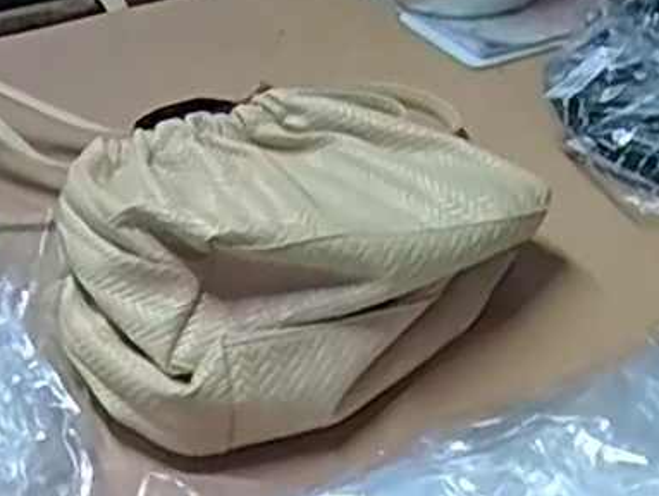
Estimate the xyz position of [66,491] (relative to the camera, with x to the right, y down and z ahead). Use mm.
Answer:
(-128, 118, 511)

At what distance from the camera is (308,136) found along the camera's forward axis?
74.5 cm

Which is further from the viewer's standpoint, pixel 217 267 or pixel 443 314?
pixel 443 314

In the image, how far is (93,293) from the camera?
0.590m

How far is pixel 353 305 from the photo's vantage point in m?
0.569

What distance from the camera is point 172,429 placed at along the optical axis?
0.546 m

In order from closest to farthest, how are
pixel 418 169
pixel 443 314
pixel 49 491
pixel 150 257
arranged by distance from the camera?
pixel 49 491, pixel 150 257, pixel 443 314, pixel 418 169

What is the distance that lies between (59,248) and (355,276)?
0.183 meters

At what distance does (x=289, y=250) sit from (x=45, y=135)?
0.498 meters

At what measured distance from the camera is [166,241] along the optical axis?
0.581m

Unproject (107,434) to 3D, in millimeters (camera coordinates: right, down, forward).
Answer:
(-127, 107, 601)

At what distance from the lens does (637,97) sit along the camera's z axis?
2.516ft

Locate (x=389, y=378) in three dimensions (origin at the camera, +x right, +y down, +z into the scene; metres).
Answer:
(0.035, 0.075, 0.602)

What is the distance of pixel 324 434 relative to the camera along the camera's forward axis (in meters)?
0.580

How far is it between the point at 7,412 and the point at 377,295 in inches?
7.86

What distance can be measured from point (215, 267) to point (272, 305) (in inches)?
1.47

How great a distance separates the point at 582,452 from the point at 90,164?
0.379 metres

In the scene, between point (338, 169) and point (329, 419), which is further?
point (338, 169)

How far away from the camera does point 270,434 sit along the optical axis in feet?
1.858

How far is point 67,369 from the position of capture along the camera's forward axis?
0.601 metres

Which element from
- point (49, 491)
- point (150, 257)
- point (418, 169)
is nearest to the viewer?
point (49, 491)

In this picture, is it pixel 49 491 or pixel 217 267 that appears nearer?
pixel 49 491

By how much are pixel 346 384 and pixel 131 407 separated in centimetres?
11.5
